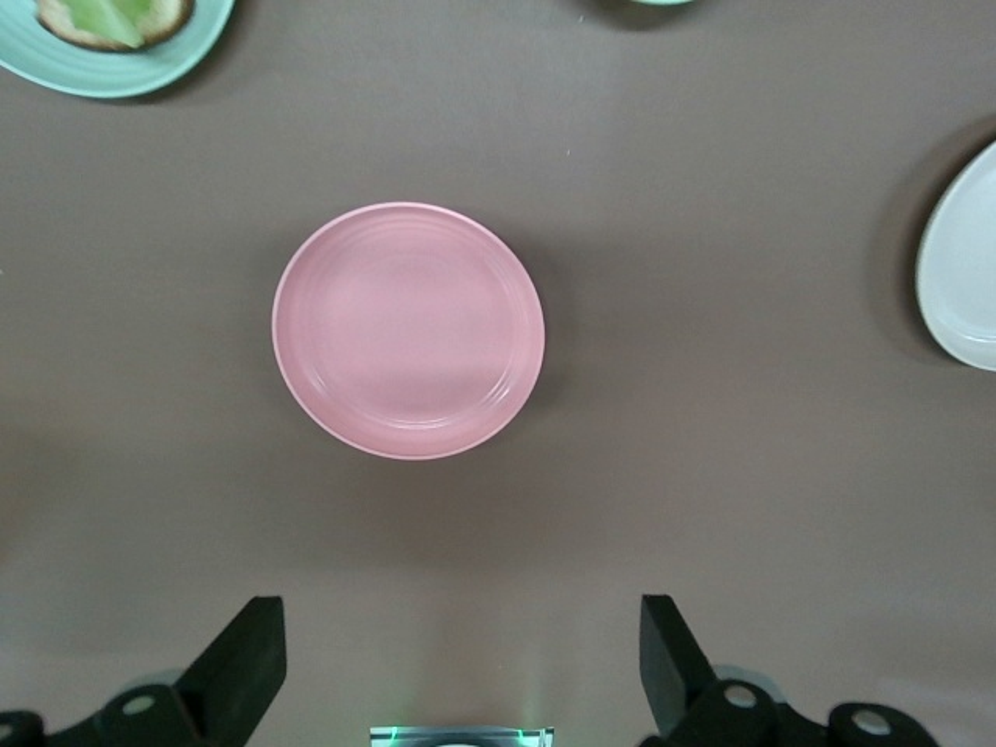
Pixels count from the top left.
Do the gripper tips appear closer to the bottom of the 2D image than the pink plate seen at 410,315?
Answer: Yes.
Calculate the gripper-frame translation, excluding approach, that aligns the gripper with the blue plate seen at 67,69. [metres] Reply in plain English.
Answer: Needs 0.264 meters left and 0.238 meters up to point at the blue plate seen at 67,69.
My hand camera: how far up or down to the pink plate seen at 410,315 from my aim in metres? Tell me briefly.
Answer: Shift 0.085 meters up to line up.
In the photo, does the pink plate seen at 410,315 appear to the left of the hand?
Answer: Yes
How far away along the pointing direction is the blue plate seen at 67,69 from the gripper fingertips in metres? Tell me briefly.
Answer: Something like 0.234 meters.
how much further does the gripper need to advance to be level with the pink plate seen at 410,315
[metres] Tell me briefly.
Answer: Around 0.304 meters forward.
